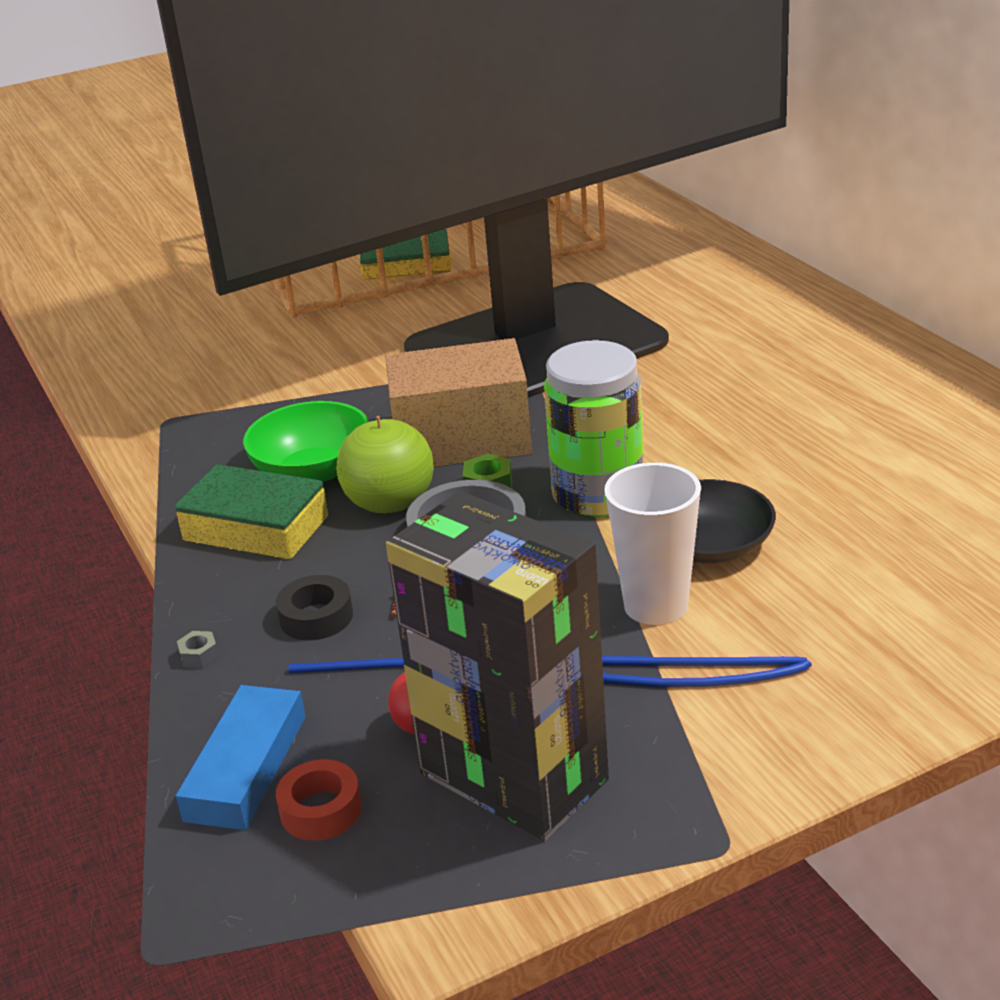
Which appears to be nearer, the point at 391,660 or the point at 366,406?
the point at 391,660

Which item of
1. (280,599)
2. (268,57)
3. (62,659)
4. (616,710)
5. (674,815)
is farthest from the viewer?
(62,659)

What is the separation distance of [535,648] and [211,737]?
264 mm

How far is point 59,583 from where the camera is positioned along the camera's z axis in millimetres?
2662

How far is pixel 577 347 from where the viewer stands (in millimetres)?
1162

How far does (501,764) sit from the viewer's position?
2.909ft

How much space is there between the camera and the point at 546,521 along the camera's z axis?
1185 millimetres

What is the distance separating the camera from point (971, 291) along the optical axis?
4.371 ft

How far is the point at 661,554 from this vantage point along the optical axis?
1.021 m

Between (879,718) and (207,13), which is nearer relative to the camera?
(879,718)

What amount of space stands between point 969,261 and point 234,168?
2.121 feet

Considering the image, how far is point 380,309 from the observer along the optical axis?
1.538 meters

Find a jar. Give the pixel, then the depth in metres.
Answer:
[591,422], 1.130 metres

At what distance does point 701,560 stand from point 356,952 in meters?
0.396

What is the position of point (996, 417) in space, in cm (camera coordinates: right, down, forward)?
(42.2, -7.0, 126.2)

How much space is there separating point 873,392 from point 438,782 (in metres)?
0.590

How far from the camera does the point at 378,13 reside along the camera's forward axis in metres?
1.203

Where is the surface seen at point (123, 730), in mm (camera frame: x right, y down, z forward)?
(-586, 359, 2311)
